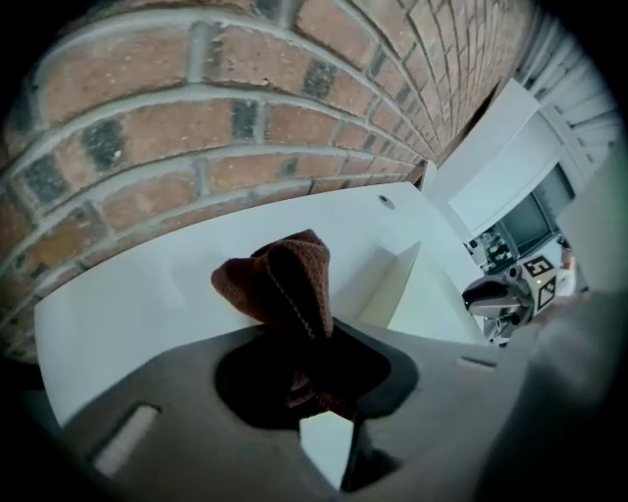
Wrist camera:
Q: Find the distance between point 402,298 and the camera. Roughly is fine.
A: ~14 cm
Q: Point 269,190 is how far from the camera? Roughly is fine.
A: ~21 cm
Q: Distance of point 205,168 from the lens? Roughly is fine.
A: ~12 cm
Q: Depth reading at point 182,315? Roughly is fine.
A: ~11 cm
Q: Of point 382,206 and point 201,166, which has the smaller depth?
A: point 201,166
